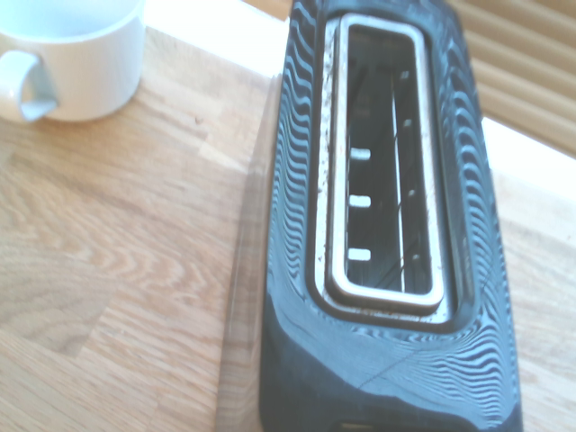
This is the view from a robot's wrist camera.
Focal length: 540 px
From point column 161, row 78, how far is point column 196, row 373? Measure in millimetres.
Approximately 195 millimeters.

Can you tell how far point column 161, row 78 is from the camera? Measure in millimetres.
Approximately 365 millimeters.

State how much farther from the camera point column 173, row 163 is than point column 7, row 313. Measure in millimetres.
Approximately 59 millimeters.

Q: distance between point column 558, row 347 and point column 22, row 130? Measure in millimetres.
Approximately 342 millimeters.

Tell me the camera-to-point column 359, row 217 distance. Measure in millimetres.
Approximately 231 millimeters.

